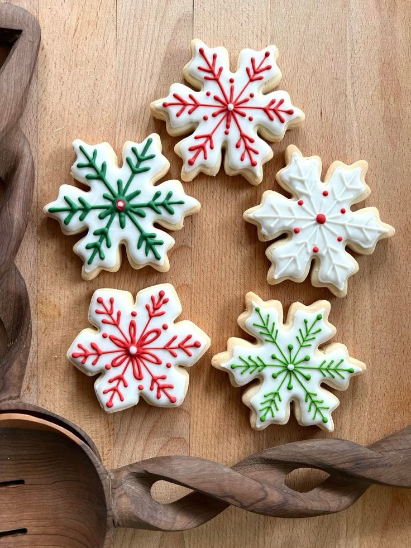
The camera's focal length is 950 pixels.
Verify: width of the green-decorated snowflake cookie near (x=121, y=206) > 3.4 centimetres? yes
Tell me how far into the scene the green-decorated snowflake cookie near (x=121, y=206) sits, measured from the camera. Roughly is fine. 52 centimetres
Looking at the picture, what's the actual width of the red-decorated snowflake cookie near (x=228, y=111)? Roughly is fine. 9 centimetres
